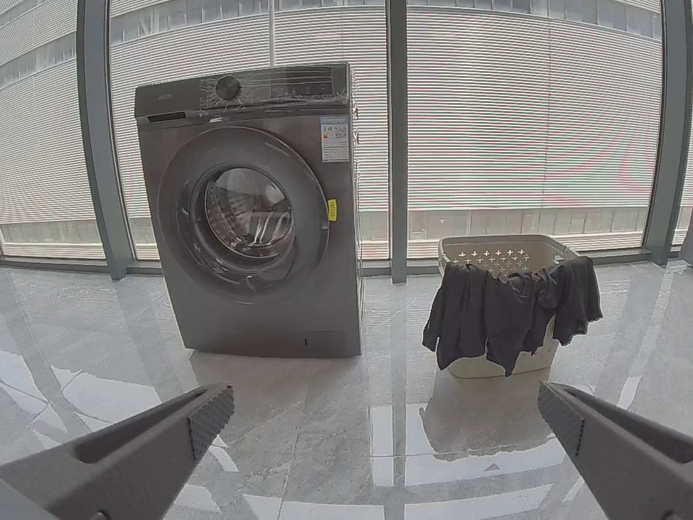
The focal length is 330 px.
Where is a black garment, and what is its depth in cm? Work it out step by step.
Position in the image: (454, 331)
Opposite edges: (429, 315), (484, 316)
Span in the image = sqrt((484 - 429)^2 + (316 - 315)^2) = 55 px
Actual span: about 13.5 cm
Distance = focal length * actual span / span in the image = 330 * 13.5 / 55 = 81.0 cm
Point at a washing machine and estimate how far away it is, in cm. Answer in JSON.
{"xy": [248, 173], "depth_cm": 81.6}
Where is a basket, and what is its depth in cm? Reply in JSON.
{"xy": [499, 254], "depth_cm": 99.4}
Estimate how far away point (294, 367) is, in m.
0.919
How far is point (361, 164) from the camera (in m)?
1.417
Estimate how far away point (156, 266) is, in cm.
151.3
